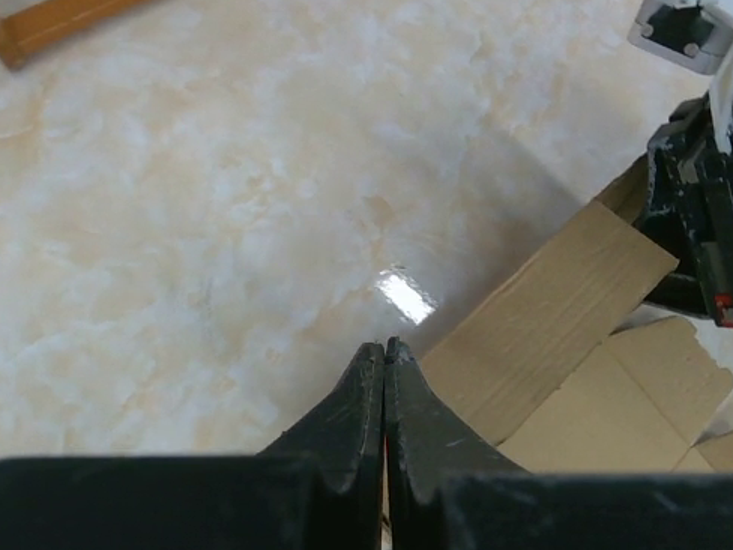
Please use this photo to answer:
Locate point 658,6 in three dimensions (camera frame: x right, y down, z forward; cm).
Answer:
(12.0, -11.0, 23.6)

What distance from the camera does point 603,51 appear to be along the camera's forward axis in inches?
16.28

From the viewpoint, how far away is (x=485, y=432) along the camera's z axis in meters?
0.234

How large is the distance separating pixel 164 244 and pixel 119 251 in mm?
24

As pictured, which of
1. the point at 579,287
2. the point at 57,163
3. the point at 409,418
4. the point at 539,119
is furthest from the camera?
the point at 539,119

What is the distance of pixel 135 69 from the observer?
0.348 meters

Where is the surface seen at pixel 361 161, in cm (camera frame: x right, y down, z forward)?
(-0.3, -6.9, 36.1)

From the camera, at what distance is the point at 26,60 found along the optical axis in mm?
338

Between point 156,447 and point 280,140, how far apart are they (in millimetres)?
186

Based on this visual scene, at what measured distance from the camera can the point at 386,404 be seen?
0.102 m

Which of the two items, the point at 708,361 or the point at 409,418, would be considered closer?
the point at 409,418

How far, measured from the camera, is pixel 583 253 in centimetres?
27.2

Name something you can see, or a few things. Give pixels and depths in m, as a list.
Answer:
- pale marbled table (194, 220): 0.335 m

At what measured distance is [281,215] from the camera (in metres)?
0.345

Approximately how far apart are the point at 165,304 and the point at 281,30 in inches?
7.29

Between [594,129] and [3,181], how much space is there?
364mm

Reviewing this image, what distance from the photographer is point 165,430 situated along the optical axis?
1.010 feet
